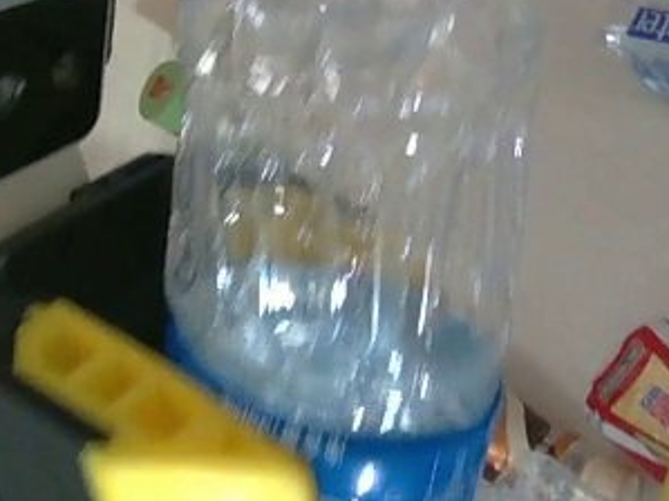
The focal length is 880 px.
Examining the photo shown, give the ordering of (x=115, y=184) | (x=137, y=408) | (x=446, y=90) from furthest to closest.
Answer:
(x=115, y=184) → (x=137, y=408) → (x=446, y=90)

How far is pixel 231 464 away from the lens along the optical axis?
15.0cm

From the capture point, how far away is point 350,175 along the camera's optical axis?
0.458 ft

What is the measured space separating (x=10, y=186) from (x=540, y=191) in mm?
382

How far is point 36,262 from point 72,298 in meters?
0.014

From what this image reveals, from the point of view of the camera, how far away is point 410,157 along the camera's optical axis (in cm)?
13.8

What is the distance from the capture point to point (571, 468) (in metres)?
0.431

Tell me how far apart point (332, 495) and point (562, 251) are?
370 mm

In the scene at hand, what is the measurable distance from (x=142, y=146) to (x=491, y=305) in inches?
25.75

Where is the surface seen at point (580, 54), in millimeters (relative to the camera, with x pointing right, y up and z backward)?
(147, 118, -533)

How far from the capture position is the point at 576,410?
0.469 metres

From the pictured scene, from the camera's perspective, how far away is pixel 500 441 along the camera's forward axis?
445 millimetres

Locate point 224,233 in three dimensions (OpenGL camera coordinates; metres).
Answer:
(-0.019, 0.003, -0.150)

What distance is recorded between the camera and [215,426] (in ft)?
0.511

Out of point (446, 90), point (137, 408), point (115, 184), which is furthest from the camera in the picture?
point (115, 184)

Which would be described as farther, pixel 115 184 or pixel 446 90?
pixel 115 184

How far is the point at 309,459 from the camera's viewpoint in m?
0.155

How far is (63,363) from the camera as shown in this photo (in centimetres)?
16.6

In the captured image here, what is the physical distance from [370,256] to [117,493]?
58mm

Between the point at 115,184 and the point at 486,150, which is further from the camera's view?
the point at 115,184

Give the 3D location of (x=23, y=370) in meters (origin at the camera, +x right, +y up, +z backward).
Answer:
(-0.057, -0.022, -0.158)
